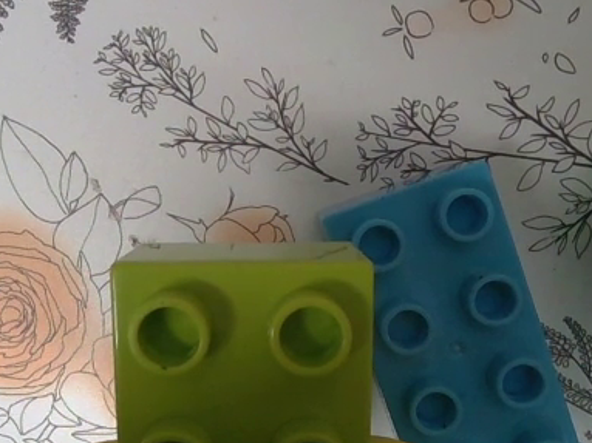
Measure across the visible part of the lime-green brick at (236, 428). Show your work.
Real span ≈ 3.1 cm
Endpoints: (118, 428), (368, 428)
Span in the image = 368 - 118 = 250 px
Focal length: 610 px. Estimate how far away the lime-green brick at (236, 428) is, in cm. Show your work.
Depth = focal length × real span / span in the image = 610 × 3.1 / 250 = 7.6 cm
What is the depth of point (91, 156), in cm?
13.3
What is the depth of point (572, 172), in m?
0.125
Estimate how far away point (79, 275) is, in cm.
13.6
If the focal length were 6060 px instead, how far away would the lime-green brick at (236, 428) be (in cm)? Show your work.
Depth = focal length × real span / span in the image = 6060 × 3.1 / 250 = 75.1 cm
